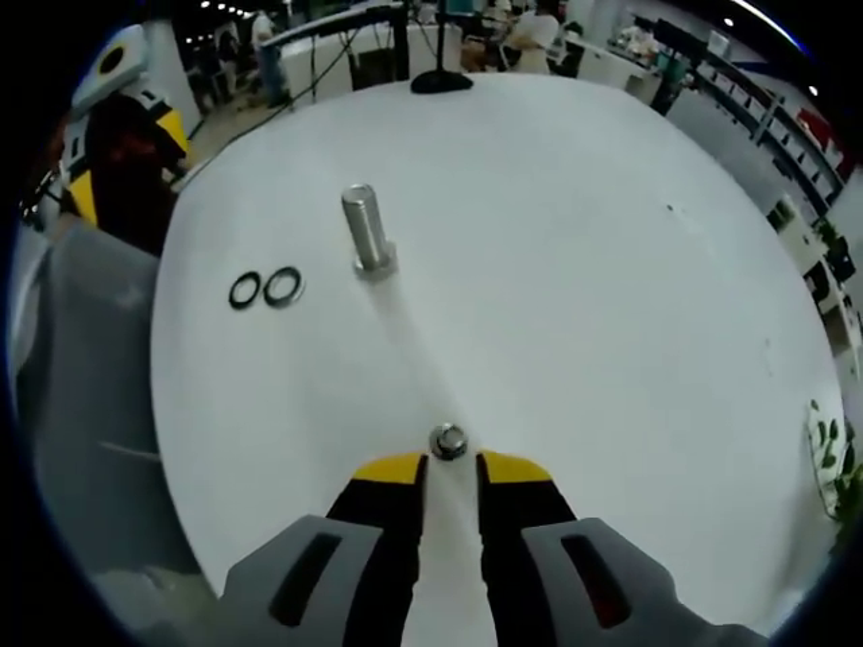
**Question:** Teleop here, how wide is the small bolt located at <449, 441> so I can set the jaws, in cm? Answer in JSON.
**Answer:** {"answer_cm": 2.0}

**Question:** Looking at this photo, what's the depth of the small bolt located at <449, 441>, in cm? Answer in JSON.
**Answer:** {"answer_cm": 14.5}

